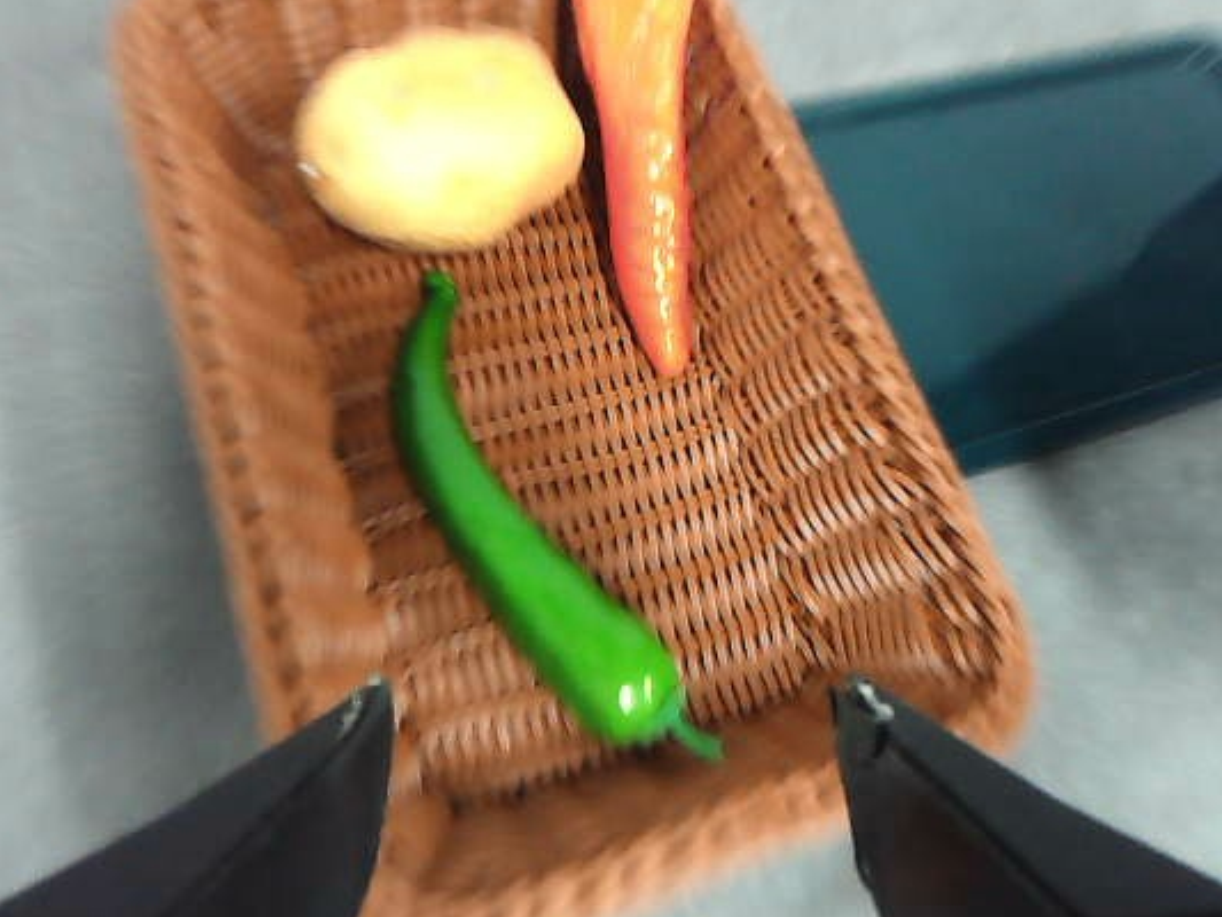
If you stretched a string from the reddish-orange carrot at (643, 124) straight to the rounded tan potato at (439, 138), how long would it be? In inches, please. Number only.
2.7

Not the length, the width: how wide is the rounded tan potato at (439, 138)? In inches, please. Number only.
3.3

